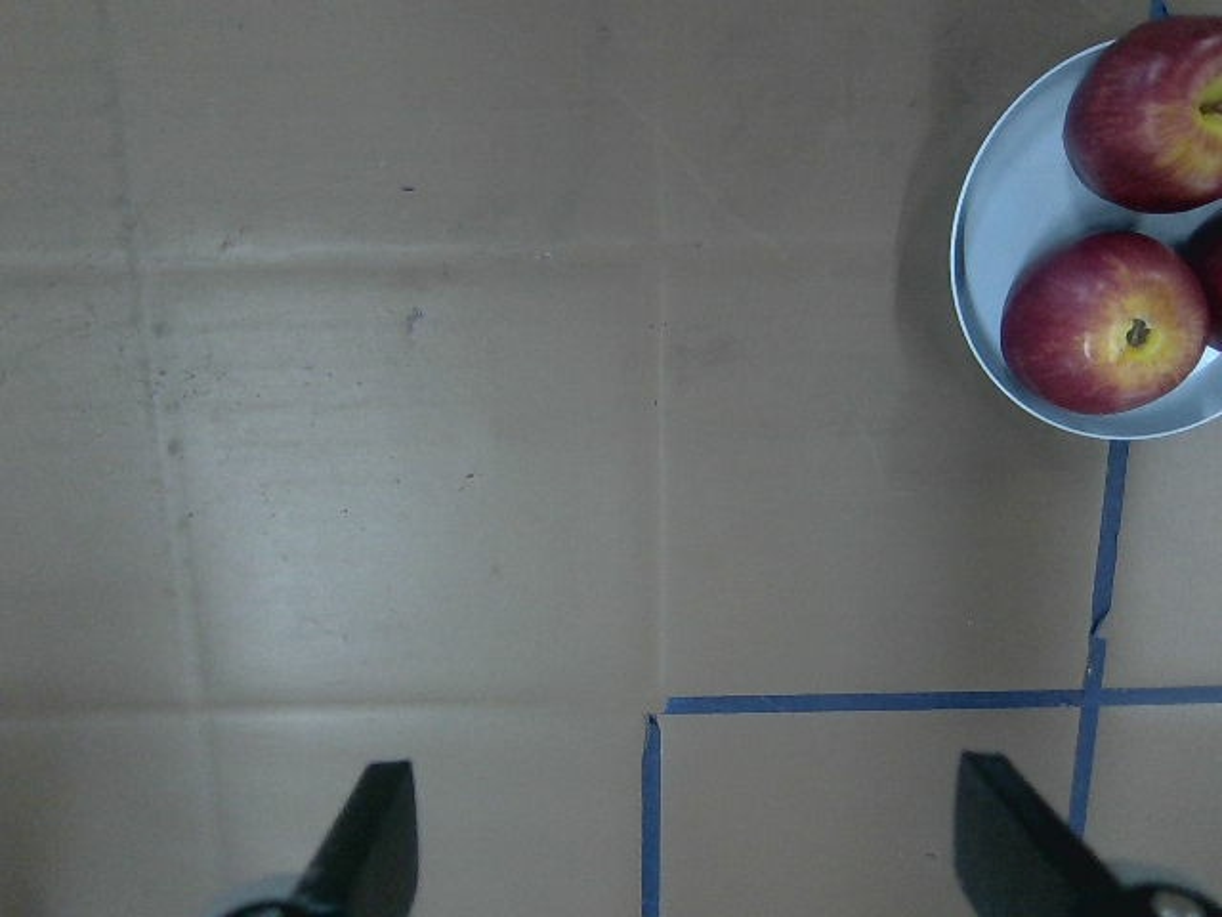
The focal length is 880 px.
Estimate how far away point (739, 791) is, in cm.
48.5
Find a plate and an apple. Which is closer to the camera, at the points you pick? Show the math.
Plate: at (1024, 205), depth ≈ 41.5 cm
Apple: at (1104, 319), depth ≈ 36.1 cm
Depths: 36.1 < 41.5
Answer: apple
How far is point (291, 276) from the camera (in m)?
0.424
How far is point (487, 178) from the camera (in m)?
0.415
